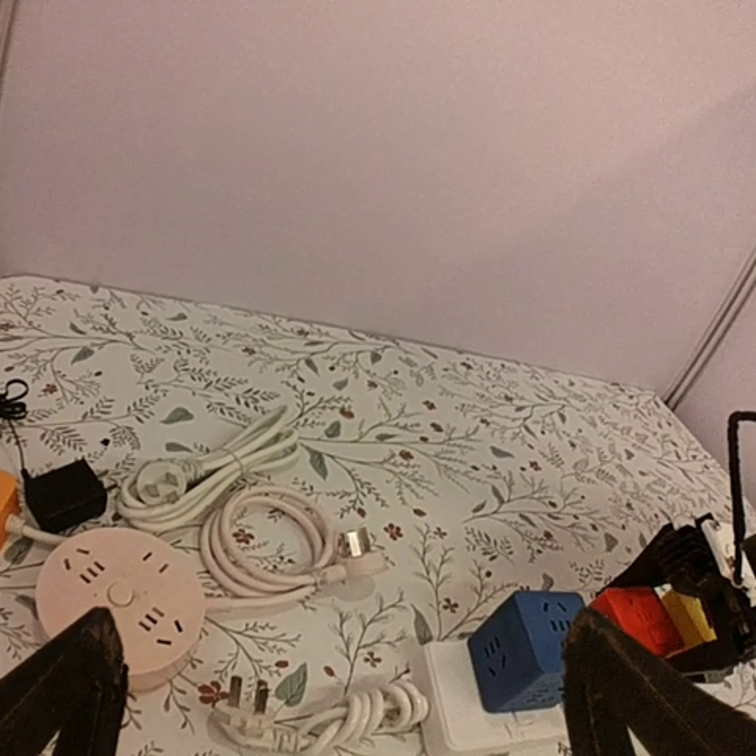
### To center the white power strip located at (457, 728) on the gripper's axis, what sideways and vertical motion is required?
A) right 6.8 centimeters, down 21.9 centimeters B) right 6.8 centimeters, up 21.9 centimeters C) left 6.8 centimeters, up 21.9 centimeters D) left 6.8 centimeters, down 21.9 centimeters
A) right 6.8 centimeters, down 21.9 centimeters

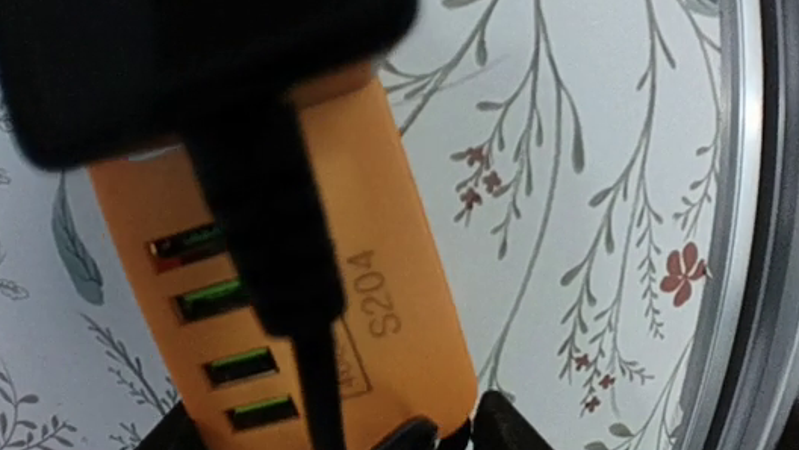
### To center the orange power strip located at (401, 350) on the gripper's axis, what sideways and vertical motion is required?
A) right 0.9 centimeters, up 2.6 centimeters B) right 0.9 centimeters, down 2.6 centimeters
A) right 0.9 centimeters, up 2.6 centimeters

